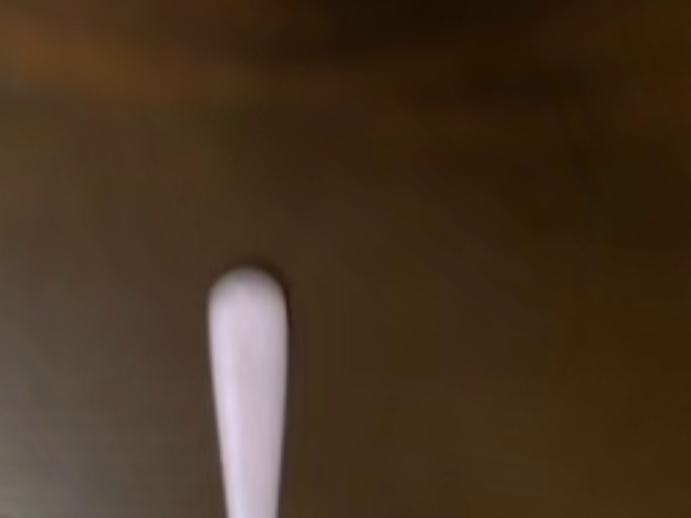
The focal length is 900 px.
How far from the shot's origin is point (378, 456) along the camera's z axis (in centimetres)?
26.6

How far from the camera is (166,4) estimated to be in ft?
0.80

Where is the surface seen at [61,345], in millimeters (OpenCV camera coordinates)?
(-79, 24, 241)

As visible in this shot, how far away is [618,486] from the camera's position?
28.6 cm

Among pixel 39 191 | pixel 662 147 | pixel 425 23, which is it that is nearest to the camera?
pixel 39 191

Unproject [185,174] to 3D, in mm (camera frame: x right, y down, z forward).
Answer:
(-45, -23, 247)

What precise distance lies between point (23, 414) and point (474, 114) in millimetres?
153

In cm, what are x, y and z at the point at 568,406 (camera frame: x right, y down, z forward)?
(6.5, 4.5, 28.0)

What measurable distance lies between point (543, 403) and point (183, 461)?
0.357ft

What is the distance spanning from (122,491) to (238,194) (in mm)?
91

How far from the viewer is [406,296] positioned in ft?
0.87

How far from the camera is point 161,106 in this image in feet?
0.80

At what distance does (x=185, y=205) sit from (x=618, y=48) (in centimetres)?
13.1

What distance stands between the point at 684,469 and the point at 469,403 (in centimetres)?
7.3

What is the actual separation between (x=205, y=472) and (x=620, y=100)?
16.0 cm

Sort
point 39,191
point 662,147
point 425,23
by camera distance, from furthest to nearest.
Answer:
1. point 662,147
2. point 425,23
3. point 39,191

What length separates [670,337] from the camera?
0.29 meters

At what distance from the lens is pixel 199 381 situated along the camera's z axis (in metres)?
0.25

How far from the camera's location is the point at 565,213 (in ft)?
0.91

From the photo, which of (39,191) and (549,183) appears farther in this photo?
(549,183)

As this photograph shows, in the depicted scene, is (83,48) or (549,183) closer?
(83,48)

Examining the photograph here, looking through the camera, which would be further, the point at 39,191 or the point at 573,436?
the point at 573,436

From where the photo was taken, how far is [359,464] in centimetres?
26.5
